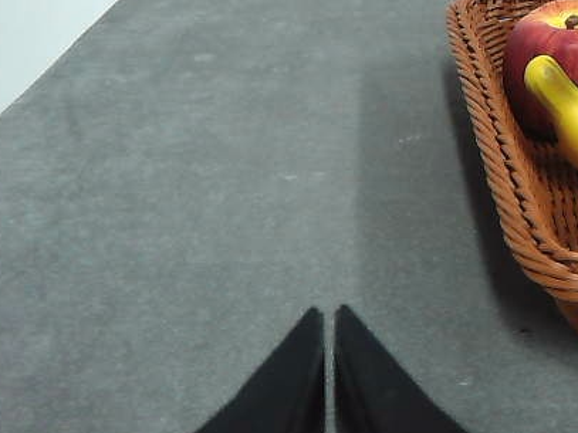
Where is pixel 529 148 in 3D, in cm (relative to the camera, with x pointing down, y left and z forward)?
(-3.7, -13.1, 34.3)

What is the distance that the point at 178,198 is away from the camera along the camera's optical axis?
368 mm

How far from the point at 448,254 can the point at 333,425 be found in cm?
10.4

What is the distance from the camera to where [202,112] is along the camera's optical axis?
45.1 cm

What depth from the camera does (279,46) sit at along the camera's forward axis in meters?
0.537

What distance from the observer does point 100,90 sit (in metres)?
0.500

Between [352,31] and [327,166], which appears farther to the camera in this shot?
[352,31]

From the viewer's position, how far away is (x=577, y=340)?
10.07 inches

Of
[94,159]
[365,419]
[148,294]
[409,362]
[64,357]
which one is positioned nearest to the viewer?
[365,419]

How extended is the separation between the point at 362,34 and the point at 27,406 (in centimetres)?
39.3

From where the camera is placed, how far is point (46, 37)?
2.466 ft

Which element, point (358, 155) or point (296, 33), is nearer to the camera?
point (358, 155)

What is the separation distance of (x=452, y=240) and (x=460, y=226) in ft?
0.040

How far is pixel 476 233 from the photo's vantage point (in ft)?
1.032

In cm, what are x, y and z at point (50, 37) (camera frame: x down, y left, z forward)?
(-20.7, 27.4, 75.1)

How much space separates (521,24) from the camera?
1.094 feet

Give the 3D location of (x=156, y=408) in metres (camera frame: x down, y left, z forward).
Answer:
(0.073, 0.050, 0.257)

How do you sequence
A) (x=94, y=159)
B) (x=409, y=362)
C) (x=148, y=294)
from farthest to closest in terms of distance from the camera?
(x=94, y=159), (x=148, y=294), (x=409, y=362)

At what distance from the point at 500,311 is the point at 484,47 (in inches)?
7.14

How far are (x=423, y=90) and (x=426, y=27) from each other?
123mm

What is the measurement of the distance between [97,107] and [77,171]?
0.284 ft

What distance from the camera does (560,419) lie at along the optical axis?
0.230m

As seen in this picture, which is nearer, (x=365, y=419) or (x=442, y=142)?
(x=365, y=419)
